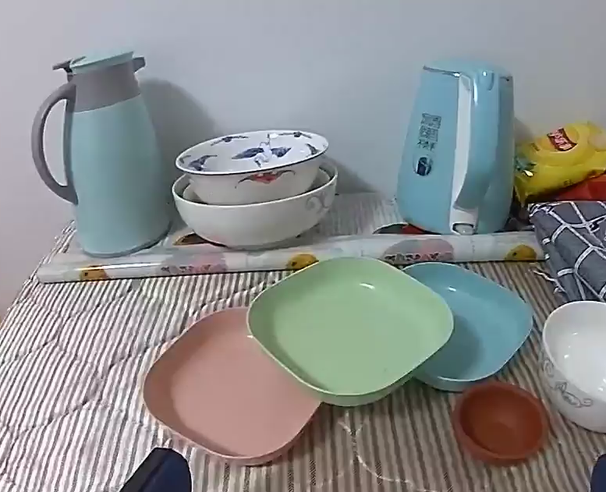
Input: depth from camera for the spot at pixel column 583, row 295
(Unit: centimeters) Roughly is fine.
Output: approximately 43 centimeters
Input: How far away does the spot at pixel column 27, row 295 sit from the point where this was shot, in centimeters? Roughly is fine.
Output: approximately 53 centimeters
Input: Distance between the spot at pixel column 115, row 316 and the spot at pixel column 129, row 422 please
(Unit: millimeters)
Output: approximately 146 millimeters
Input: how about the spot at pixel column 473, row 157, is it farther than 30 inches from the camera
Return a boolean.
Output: false
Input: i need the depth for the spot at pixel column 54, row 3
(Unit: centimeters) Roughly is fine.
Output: approximately 55 centimeters
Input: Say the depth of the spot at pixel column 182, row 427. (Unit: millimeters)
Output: approximately 352 millimeters
